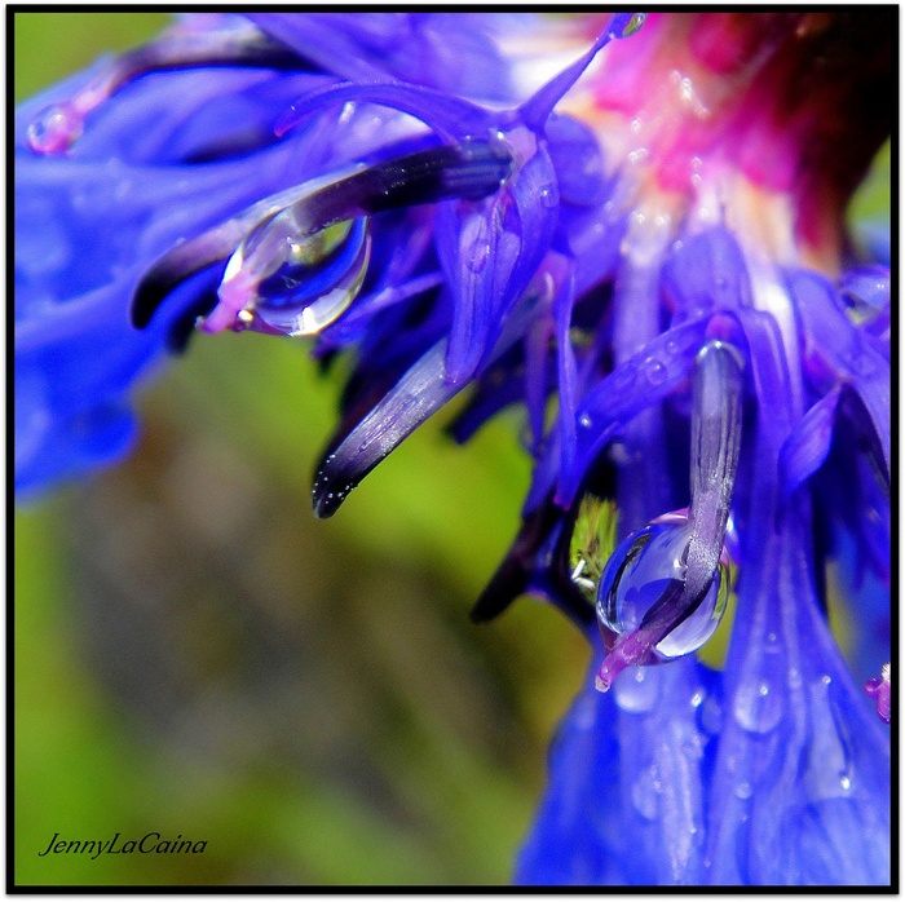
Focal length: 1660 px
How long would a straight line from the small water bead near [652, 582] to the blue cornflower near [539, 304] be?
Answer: 0.007 m or so.
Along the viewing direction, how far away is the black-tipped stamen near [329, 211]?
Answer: Looks like 0.032 m.
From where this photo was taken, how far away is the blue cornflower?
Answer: Close to 0.036 m.
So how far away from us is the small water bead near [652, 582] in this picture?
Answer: Maybe 0.032 m.
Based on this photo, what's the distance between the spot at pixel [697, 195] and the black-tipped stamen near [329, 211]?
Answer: Around 0.012 m.
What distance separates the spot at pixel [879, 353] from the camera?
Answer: Its depth is about 0.035 m.
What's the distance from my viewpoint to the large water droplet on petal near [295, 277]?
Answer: I'd say 0.032 m.
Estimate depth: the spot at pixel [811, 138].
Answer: Somewhere near 0.041 m.
